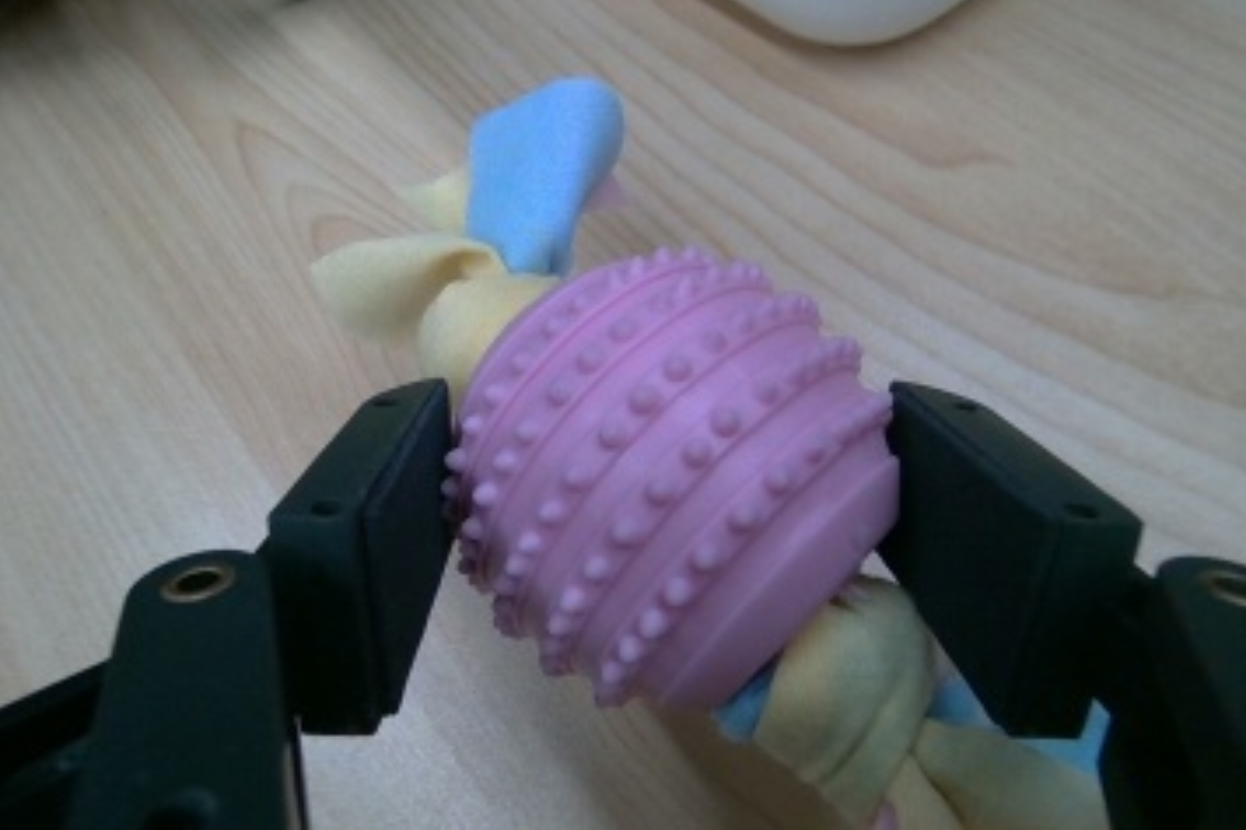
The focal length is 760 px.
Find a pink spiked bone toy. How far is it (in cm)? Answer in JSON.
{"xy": [673, 481], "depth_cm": 7.8}
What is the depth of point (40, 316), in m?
0.191
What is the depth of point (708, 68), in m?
0.200
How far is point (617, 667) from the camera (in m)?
0.081
